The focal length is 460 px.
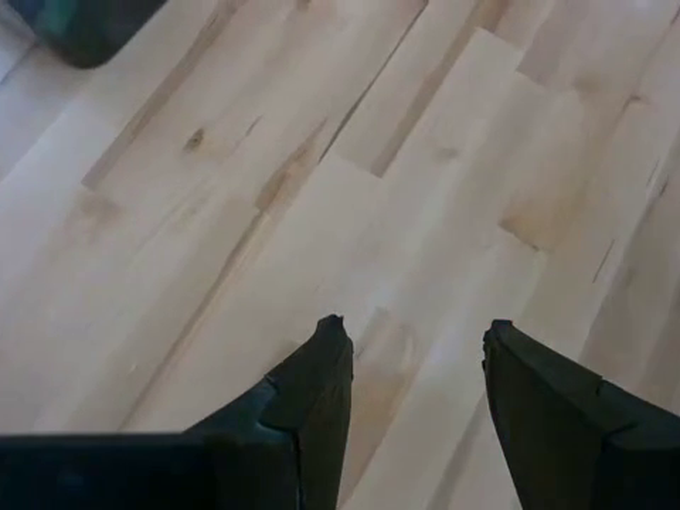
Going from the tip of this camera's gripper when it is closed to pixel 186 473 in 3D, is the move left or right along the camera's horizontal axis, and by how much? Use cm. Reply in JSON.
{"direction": "left", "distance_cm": 3.1}

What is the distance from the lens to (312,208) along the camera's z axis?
322mm

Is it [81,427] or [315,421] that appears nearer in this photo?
[315,421]

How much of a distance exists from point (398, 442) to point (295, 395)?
240 mm

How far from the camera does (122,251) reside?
1.038ft

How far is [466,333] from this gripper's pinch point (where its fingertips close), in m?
0.20

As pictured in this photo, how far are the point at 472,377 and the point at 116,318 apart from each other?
233 mm

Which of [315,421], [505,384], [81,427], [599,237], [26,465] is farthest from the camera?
[599,237]

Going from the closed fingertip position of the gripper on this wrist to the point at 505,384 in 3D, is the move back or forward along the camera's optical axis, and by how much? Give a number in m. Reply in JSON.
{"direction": "back", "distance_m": 0.020}

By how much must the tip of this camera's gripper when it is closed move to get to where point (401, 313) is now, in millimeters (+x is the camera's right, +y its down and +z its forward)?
(22, 19, 196)

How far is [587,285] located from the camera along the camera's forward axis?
307 millimetres

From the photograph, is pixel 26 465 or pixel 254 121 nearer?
pixel 26 465

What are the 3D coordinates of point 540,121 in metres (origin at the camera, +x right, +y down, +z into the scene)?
(0.153, -0.102, 0.338)

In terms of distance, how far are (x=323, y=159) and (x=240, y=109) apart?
0.07m

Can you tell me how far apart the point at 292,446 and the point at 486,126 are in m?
0.33

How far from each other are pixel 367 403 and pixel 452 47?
27.4 cm

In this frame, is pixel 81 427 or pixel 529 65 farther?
pixel 529 65

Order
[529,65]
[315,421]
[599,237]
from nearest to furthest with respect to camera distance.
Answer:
[315,421]
[599,237]
[529,65]

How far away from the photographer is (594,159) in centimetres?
33.0

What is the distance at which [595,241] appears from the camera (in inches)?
12.37

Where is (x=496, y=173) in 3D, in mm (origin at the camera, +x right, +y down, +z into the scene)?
(115, -60, 328)

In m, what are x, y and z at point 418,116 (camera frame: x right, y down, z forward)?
(0.059, -0.103, 0.339)

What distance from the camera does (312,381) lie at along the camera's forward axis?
7.3cm

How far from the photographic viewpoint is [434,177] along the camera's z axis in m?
0.33

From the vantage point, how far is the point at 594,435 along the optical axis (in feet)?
0.19

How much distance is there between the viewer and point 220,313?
30.6 cm

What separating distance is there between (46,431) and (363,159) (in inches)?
10.44
